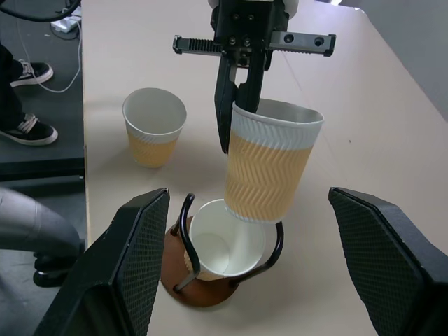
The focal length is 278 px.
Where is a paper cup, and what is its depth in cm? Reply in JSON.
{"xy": [269, 163], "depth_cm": 19.7}
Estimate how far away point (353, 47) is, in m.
0.708
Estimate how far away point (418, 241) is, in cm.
6.7
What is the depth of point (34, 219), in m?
0.478
